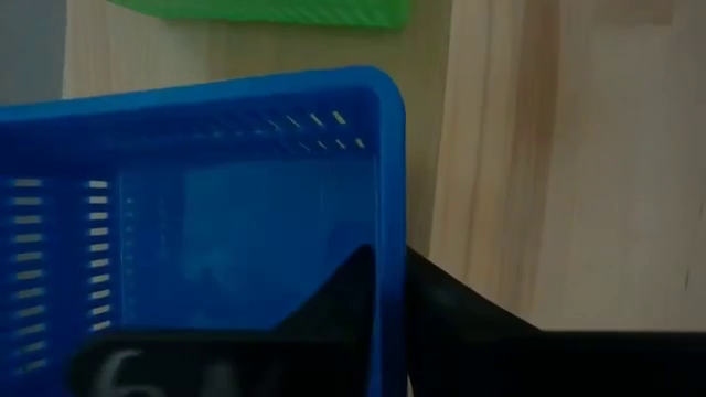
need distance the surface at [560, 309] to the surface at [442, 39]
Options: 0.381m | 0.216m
0.216m
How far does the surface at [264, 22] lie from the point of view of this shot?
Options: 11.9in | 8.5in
11.9in
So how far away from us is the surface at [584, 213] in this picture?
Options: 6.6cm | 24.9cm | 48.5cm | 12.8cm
24.9cm
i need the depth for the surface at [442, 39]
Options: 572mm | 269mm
269mm
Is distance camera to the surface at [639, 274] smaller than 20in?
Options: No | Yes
Yes
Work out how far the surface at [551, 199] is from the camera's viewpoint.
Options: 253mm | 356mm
253mm
